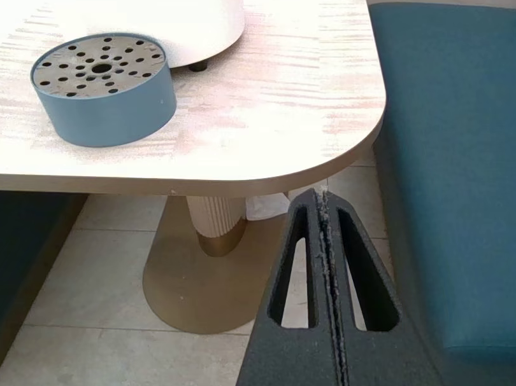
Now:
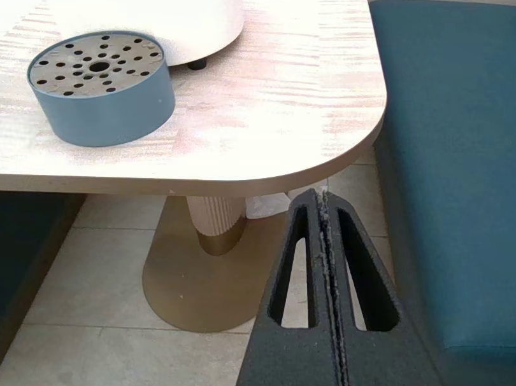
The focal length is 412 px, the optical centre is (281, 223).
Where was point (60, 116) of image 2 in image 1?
[62, 117]
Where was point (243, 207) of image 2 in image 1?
[243, 209]
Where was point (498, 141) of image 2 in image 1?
[497, 143]
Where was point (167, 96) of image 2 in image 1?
[169, 97]
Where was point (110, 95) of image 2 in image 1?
[112, 96]
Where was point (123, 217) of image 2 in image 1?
[123, 218]
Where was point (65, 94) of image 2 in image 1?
[68, 95]
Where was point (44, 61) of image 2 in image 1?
[47, 62]
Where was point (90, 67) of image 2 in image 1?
[92, 69]
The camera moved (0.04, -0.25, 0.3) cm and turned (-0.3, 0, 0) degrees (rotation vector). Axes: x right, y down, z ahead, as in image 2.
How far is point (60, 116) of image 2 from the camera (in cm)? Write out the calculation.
In image 1: (62, 117)
Lens distortion: small
Corrected for the turn = (62, 117) rotated by (0.3, 0, 0) degrees = (62, 115)
Shift in x = 62 - 60 = 2 px, too small to triangulate
Estimated depth ~ 34.8 cm
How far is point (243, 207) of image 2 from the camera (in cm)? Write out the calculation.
In image 1: (243, 209)
Lens distortion: small
Corrected for the turn = (243, 209) rotated by (0.3, 0, 0) degrees = (243, 207)
Shift in x = 243 - 243 = 0 px, too small to triangulate
Estimated depth ~ 116.4 cm
